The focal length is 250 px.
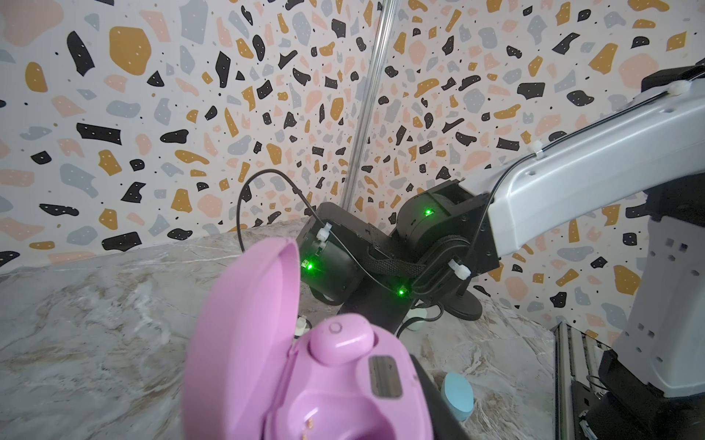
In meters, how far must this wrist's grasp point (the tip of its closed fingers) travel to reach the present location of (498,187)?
0.18

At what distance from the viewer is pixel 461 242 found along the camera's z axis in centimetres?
18.8

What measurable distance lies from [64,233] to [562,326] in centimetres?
106.3

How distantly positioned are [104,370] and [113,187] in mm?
311

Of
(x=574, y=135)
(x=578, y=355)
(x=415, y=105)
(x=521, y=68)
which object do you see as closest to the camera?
(x=574, y=135)

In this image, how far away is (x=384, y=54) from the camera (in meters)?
0.79

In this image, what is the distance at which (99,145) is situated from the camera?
1.355 feet

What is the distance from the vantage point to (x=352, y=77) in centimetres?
76.4

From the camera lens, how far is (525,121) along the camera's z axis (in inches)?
24.16

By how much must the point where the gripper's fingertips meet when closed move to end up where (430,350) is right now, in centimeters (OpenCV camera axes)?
(15.0, 14.7, 34.8)

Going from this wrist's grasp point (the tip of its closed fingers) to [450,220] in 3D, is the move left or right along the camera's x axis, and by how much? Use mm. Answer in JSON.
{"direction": "right", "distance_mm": 81}

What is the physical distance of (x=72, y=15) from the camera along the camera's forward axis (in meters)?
0.34

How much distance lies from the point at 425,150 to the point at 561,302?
0.53m

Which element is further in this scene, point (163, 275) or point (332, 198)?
point (332, 198)

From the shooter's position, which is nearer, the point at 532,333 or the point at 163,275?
the point at 163,275

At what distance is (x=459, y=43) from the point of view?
2.196 ft

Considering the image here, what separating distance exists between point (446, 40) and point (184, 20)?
0.64 metres

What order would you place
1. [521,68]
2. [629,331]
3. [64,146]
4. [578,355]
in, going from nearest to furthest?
[629,331]
[64,146]
[578,355]
[521,68]

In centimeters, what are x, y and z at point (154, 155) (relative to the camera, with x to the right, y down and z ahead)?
(-37.4, -13.9, 47.5)

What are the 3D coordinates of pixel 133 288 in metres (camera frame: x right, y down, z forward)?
(-0.353, 0.085, 0.404)

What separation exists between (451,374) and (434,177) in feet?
1.81

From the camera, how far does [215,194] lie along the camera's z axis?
0.60 meters

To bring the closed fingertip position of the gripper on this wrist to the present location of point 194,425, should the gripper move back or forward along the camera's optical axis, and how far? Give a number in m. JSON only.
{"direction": "back", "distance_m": 0.047}

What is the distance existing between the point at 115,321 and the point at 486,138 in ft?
2.81

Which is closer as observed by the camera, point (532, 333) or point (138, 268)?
point (138, 268)

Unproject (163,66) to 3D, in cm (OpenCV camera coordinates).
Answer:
(-32.4, -27.4, 43.2)

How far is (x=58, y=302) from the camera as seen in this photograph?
352 mm
